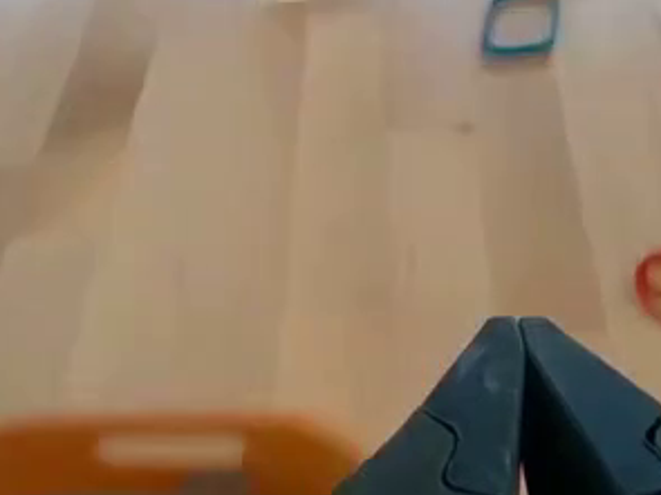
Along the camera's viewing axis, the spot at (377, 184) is 0.363 m out.
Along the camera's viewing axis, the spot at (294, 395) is 0.305 m out.
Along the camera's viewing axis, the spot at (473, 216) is 0.342 m out.
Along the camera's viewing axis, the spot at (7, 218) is 0.389 m out.
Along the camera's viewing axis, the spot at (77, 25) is 0.477 m out.
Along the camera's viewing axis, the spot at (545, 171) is 0.350 m out.
